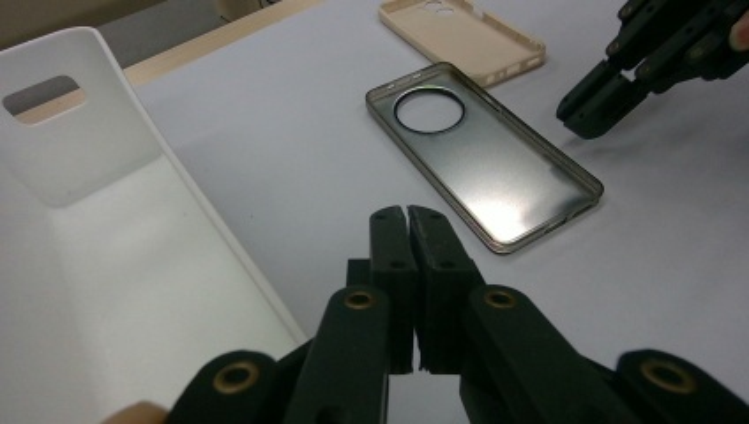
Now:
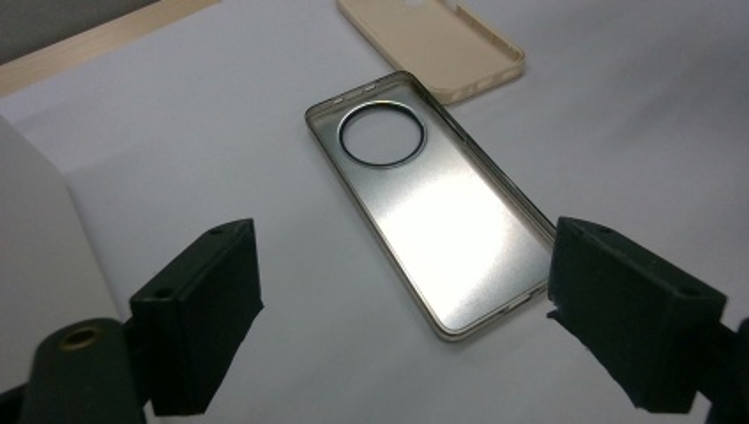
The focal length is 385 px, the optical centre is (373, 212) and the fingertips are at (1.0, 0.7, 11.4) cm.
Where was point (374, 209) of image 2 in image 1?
[431, 163]
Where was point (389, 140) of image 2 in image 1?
[436, 115]
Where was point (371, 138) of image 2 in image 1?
[421, 114]
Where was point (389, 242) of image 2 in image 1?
[447, 185]
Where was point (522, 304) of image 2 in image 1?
[559, 225]
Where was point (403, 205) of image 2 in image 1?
[454, 160]
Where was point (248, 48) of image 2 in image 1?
[308, 53]
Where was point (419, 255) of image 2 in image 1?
[471, 193]
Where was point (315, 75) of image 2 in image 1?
[368, 69]
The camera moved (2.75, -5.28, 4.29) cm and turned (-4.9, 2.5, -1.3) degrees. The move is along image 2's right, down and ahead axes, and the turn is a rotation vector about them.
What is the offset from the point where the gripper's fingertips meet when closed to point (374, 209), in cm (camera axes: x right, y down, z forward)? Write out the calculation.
Match in image 1: (431, 163)
Lens distortion: small
Corrected for the turn = (431, 163) rotated by (4.9, -2.5, 1.3) degrees = (416, 131)
Parallax in y = 131 - 209 = -78 px
Pixels from centre = 131 - 212 = -81 px
Depth = (focal length * move down - pixels from centre * move ahead) / parallax = (385 * (-5.28) - (-81) * 4.29) / (-78) = (-2032.8 - (-347.49)) / (-78) = -1685.31 / (-78) = 21.6 cm
Right of the camera = (x - centre x) * depth / focal length = (374 - 373) * 21.6 / 385 = 0.1 cm
Down from the camera = (y - centre y) * depth / focal length = (209 - 212) * 21.6 / 385 = -0.2 cm
From the fingertips = (right, down, depth) - fingertips = (0.1, -0.2, 21.6) - (1.0, 0.7, 11.4) = (-0.9, -0.9, 10.2) cm
If I closed now, would that point be between the fingertips? no
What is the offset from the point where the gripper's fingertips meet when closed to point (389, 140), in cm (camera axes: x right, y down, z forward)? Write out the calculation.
Match in image 1: (436, 115)
Lens distortion: small
Corrected for the turn = (436, 115) rotated by (4.9, -2.5, 1.3) degrees = (423, 81)
Parallax in y = 81 - 140 = -59 px
Pixels from centre = 81 - 212 = -131 px
Depth = (focal length * move down - pixels from centre * move ahead) / parallax = (385 * (-5.28) - (-131) * 4.29) / (-59) = (-2032.8 - (-561.99)) / (-59) = -1470.81 / (-59) = 24.9 cm
Right of the camera = (x - centre x) * depth / focal length = (389 - 373) * 24.9 / 385 = 1.0 cm
Down from the camera = (y - centre y) * depth / focal length = (140 - 212) * 24.9 / 385 = -4.7 cm
From the fingertips = (right, down, depth) - fingertips = (1.0, -4.7, 24.9) - (1.0, 0.7, 11.4) = (0.0, -5.4, 13.5) cm
If I closed now, would that point be between the fingertips? no
